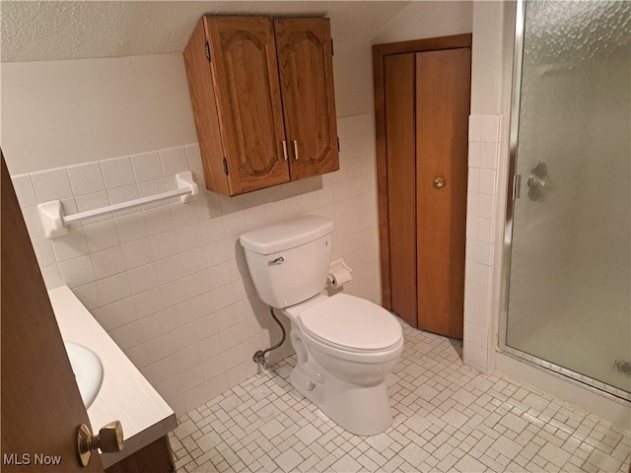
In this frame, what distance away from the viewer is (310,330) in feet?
6.31

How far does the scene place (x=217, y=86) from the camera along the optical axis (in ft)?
5.53

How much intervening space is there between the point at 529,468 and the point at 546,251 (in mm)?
858

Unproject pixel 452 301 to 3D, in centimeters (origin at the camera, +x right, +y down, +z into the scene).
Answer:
(74, 35, 246)

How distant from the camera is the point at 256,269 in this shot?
2.07 metres

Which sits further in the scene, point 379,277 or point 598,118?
point 379,277

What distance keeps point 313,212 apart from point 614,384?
1.53 m

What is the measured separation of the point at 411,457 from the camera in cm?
181

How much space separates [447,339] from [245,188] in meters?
1.46

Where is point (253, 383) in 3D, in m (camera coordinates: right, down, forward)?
(-0.31, 0.75, 2.32)

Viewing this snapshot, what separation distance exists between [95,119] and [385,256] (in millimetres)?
1722

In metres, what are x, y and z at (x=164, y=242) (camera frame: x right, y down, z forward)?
(-0.63, 0.03, 1.91)

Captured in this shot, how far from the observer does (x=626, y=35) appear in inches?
60.1

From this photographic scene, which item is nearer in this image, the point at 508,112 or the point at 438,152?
the point at 508,112

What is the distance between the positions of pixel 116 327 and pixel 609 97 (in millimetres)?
2055

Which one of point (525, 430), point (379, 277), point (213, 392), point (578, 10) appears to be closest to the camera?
point (578, 10)

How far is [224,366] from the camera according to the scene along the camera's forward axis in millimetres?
2244

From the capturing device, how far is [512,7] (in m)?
1.74

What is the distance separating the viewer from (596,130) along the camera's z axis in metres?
1.68

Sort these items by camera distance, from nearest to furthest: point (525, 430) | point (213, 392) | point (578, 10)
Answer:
1. point (578, 10)
2. point (525, 430)
3. point (213, 392)

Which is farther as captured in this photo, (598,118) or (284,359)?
(284,359)

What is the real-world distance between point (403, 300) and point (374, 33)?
4.87 feet

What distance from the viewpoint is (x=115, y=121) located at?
5.57 feet
